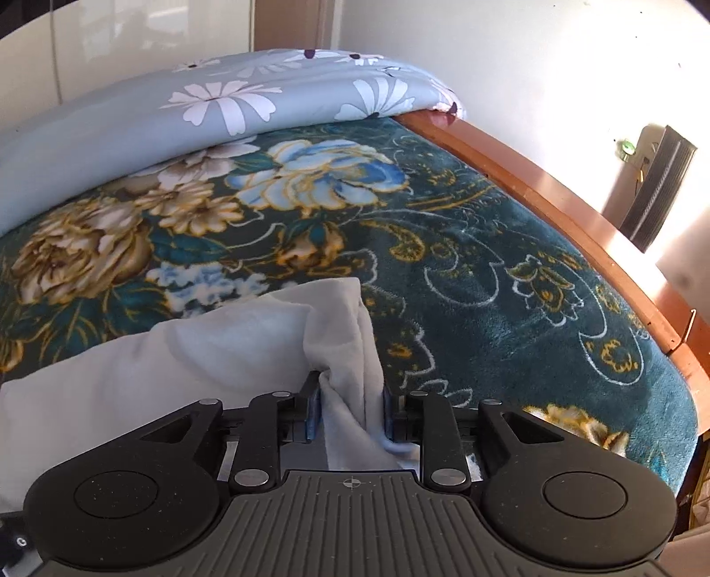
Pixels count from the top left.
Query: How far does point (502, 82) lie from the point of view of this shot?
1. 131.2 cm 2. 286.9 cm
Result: 1.
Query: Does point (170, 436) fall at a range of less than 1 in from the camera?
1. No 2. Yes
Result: 1.
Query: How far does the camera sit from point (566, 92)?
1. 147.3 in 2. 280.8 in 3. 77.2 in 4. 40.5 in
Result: 4.
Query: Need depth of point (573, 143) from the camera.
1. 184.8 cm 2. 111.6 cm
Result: 2.
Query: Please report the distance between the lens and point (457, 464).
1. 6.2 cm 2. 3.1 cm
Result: 1.
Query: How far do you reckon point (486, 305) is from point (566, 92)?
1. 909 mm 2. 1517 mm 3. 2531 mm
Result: 2.
